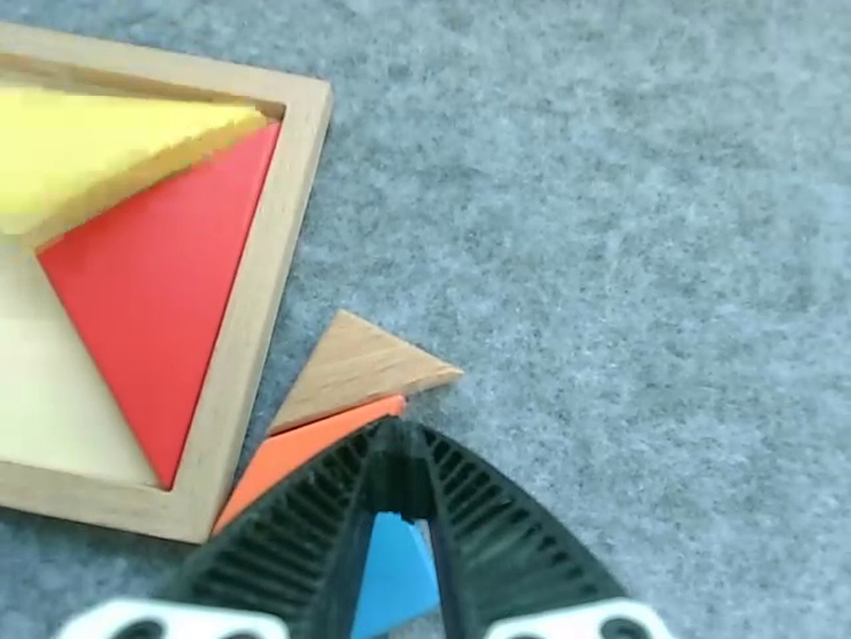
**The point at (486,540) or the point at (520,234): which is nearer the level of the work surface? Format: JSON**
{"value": "point at (520,234)"}

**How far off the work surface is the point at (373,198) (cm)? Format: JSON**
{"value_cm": 0.0}

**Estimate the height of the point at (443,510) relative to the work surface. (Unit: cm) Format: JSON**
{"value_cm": 4.8}

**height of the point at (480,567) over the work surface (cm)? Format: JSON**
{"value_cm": 5.9}

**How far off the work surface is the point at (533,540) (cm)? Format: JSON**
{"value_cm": 5.4}

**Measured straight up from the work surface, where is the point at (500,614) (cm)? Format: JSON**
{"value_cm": 6.6}

